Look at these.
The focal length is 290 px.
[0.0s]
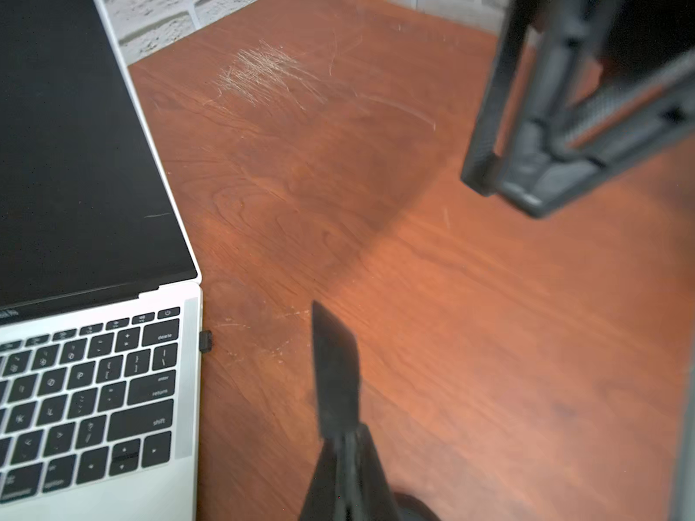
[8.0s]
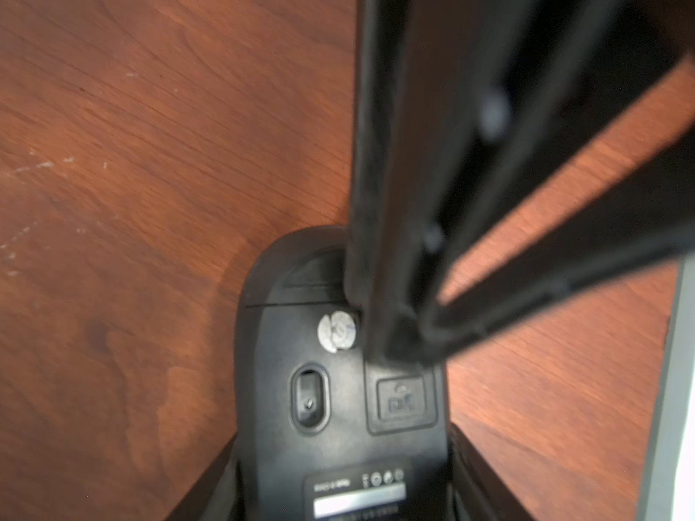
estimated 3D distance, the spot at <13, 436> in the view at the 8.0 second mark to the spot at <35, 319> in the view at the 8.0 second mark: 0.033 m
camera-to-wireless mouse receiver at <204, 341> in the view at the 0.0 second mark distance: 0.216 m
